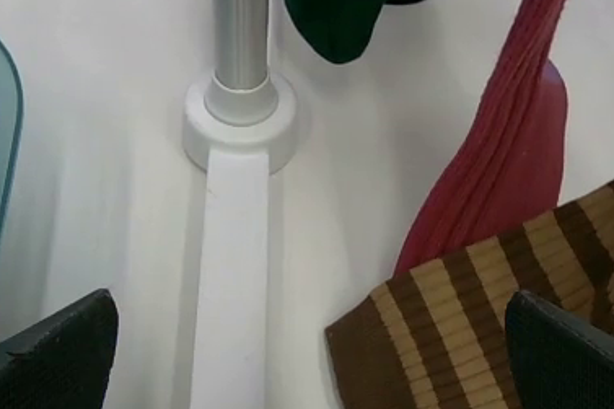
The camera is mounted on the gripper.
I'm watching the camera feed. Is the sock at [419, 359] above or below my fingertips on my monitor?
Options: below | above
below
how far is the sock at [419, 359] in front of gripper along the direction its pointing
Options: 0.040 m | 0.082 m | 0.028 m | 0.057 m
0.040 m
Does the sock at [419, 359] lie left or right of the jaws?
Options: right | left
right
